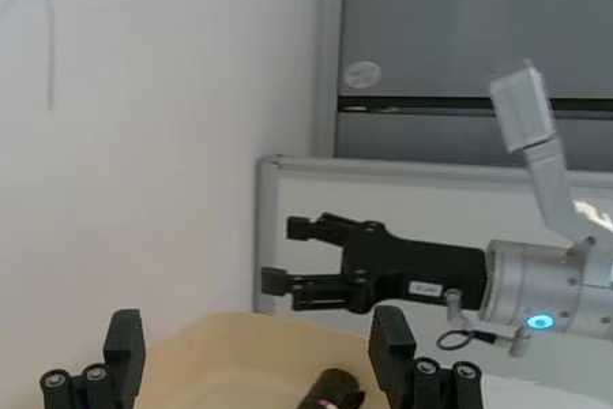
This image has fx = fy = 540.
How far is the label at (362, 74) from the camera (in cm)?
103.6
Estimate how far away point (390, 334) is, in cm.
16.8
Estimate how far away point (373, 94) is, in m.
1.04
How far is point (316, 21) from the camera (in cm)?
99.5
